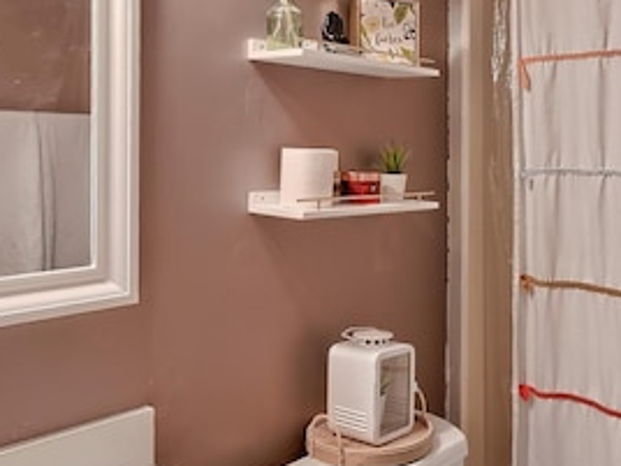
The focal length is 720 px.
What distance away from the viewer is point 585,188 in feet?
5.17

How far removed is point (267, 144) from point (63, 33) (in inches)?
15.8

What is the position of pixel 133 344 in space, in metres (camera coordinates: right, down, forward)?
(-0.29, 0.19, 1.29)

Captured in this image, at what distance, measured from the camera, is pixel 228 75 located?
4.53 feet

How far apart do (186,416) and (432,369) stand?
731mm

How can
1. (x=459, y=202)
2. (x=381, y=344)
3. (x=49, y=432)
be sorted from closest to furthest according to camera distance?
(x=49, y=432)
(x=381, y=344)
(x=459, y=202)

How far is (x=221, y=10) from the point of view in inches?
53.8

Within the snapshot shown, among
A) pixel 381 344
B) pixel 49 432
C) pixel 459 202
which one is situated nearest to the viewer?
pixel 49 432

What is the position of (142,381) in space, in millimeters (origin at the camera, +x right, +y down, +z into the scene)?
(-274, 253, 1303)

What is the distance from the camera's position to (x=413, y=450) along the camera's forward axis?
1394mm

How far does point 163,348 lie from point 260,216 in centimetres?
31

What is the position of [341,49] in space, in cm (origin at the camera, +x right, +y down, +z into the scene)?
(7, -35, 142)

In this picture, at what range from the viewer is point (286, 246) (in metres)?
1.50

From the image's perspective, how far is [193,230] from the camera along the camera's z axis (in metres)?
1.35

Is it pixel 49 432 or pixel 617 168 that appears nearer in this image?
pixel 49 432

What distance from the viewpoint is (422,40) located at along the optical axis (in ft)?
5.83

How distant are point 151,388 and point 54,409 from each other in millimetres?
161

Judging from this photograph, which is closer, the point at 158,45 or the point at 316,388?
the point at 158,45

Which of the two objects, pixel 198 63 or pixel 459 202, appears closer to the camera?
pixel 198 63

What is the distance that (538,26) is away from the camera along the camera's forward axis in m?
1.65

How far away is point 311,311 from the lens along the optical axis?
156cm

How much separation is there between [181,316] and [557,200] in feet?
2.88
